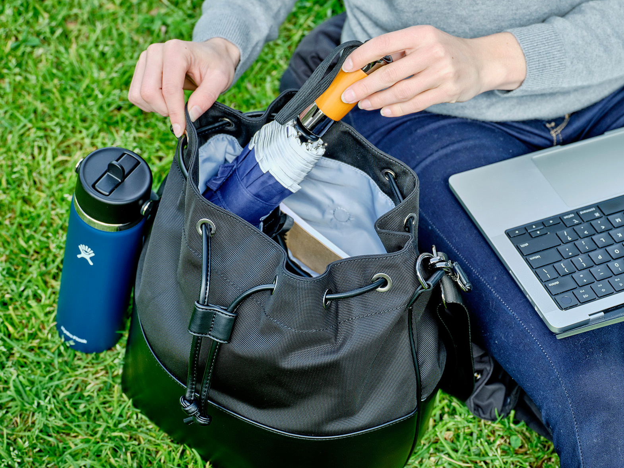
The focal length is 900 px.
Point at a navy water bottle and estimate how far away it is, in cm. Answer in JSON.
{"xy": [102, 248], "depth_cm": 92.7}
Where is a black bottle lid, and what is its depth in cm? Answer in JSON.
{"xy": [112, 186], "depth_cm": 89.4}
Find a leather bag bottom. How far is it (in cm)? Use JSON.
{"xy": [273, 452], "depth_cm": 86.9}
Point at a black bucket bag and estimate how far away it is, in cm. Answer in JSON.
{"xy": [295, 332], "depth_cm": 77.5}
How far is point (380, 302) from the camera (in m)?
0.785
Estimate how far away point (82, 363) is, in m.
1.056
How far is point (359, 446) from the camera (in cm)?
86.4
